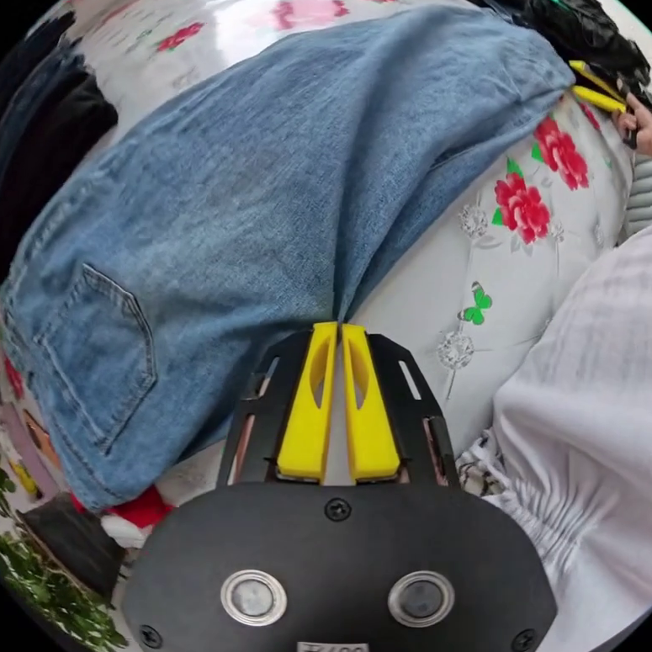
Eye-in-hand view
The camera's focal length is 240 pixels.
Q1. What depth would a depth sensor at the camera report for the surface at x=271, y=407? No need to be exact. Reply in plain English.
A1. It's roughly 8 centimeters from the lens.

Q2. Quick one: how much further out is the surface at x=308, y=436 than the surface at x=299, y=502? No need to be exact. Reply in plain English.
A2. The surface at x=308, y=436 sits 2 centimeters further back.

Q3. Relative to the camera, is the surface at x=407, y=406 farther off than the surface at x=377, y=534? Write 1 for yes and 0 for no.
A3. 1

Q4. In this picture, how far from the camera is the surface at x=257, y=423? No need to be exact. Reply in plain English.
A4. The camera is 7 centimeters from the surface at x=257, y=423.

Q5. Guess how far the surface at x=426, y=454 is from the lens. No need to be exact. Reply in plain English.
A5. It's 6 centimeters away.

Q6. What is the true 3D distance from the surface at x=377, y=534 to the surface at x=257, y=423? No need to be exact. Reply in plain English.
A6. 5 centimeters

